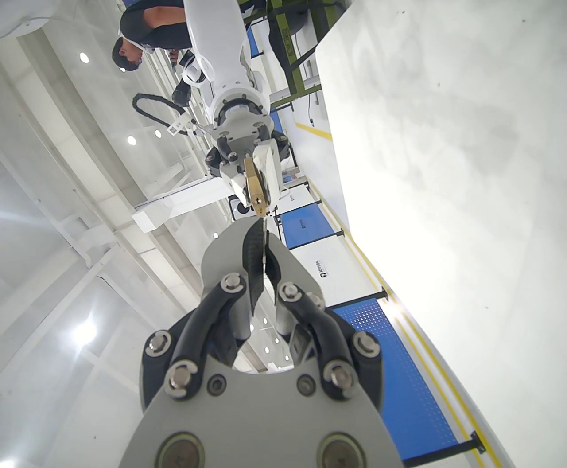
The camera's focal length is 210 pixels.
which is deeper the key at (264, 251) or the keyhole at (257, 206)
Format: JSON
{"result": "keyhole"}
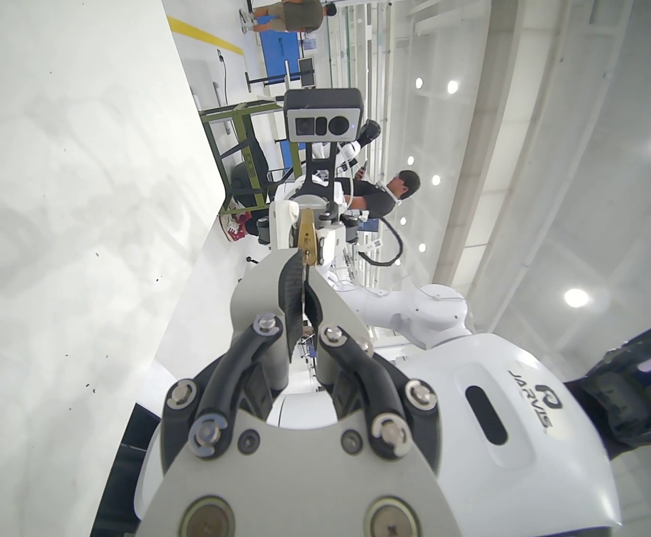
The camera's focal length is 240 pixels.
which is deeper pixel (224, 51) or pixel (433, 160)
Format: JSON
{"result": "pixel (433, 160)"}
